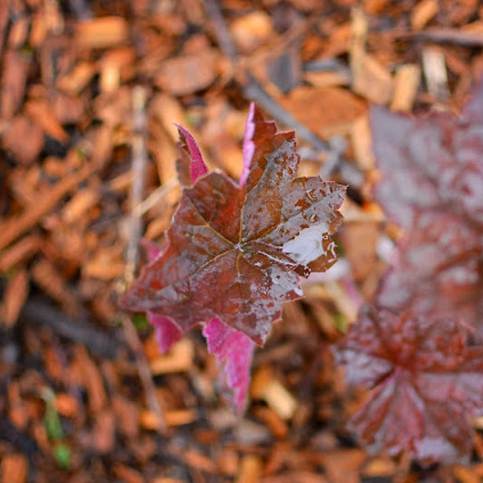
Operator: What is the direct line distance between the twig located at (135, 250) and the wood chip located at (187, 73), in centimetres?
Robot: Approx. 8.0 cm
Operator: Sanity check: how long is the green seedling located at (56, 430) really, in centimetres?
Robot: Approx. 3.7 cm
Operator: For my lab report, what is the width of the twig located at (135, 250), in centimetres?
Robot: Approx. 0.5 cm
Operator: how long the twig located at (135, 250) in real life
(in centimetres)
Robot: Approx. 14.6 cm
